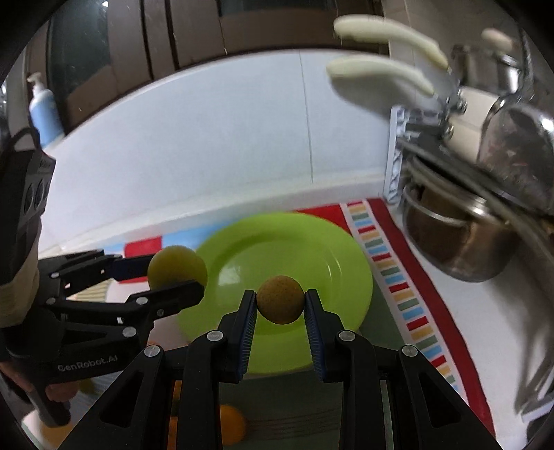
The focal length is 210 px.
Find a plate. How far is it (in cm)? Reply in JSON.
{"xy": [304, 247], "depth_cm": 27.2}
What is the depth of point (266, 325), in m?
0.20
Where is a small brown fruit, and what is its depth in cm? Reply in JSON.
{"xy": [279, 297], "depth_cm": 11.0}
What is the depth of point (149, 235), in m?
0.31
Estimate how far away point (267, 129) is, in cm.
26.0
